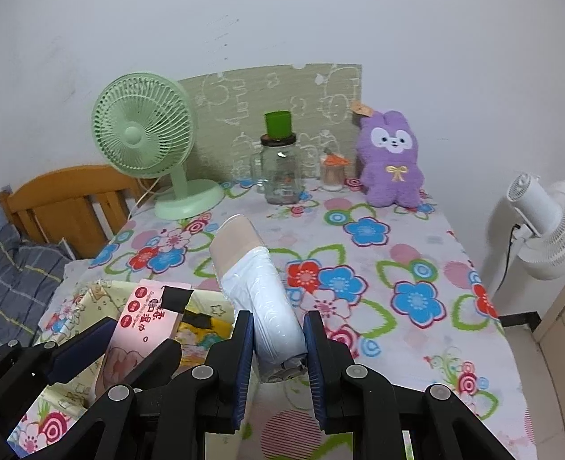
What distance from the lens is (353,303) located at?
1.124 feet

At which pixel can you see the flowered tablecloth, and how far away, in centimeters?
[392, 266], 39.3 centimeters

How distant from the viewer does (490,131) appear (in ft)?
1.764

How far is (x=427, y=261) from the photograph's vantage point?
394 mm

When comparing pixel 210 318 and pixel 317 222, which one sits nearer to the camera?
pixel 210 318

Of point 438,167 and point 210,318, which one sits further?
point 438,167

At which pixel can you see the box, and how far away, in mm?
(102, 297), 265 mm

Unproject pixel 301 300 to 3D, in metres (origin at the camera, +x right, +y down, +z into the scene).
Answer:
(0.025, 0.093, 0.354)

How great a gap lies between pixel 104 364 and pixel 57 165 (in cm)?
95.2

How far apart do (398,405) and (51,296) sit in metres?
1.013

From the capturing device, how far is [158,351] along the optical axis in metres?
0.113

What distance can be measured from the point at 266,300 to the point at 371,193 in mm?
471

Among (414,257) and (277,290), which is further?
(414,257)

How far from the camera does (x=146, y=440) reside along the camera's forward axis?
0.058m

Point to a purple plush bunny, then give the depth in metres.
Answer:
(392, 163), 0.510 metres

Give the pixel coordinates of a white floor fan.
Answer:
(548, 226)

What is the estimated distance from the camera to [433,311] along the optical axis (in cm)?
31.3

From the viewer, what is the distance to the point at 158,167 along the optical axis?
18.99 inches

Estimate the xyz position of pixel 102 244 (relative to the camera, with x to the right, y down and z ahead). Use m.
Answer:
(-0.663, 0.044, 0.859)

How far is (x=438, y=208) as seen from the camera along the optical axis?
0.523 meters

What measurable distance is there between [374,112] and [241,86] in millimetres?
308
